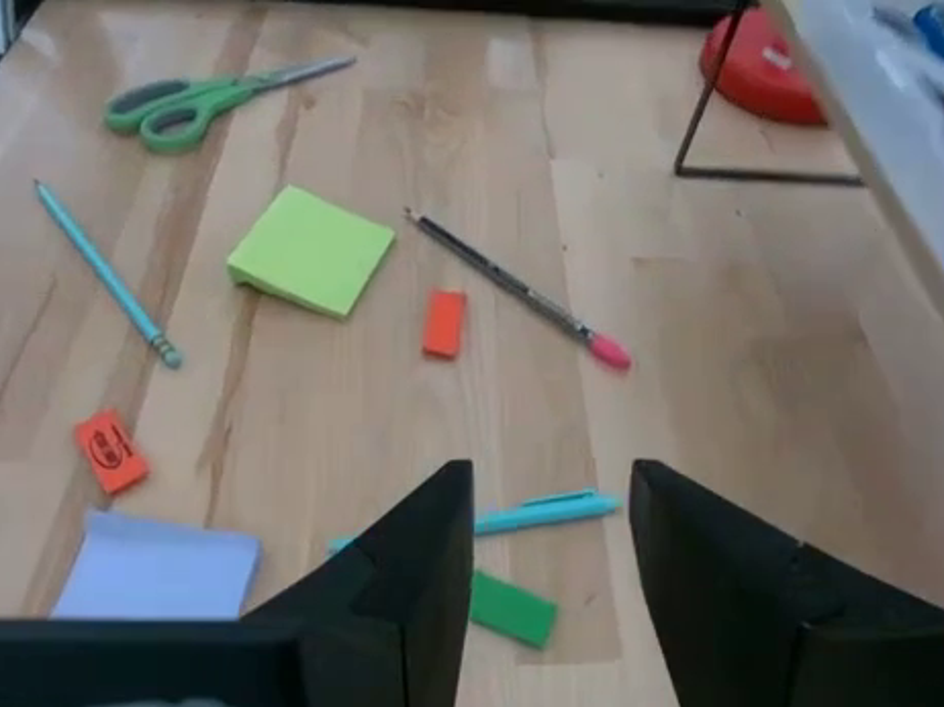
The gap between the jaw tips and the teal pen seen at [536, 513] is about 218 mm.
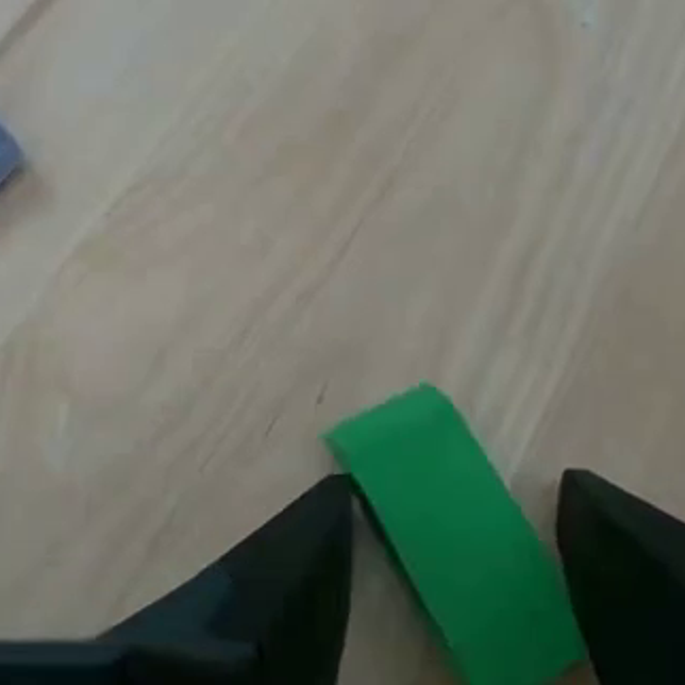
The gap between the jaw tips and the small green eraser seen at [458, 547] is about 8 mm.
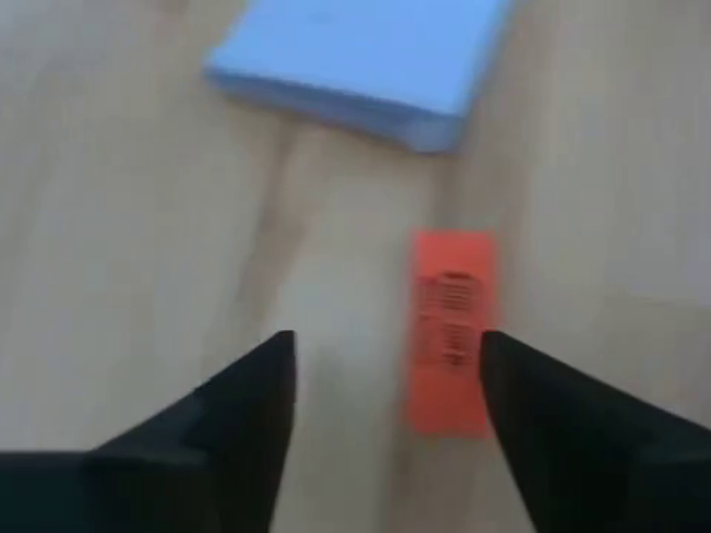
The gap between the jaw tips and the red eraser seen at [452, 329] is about 20 mm.
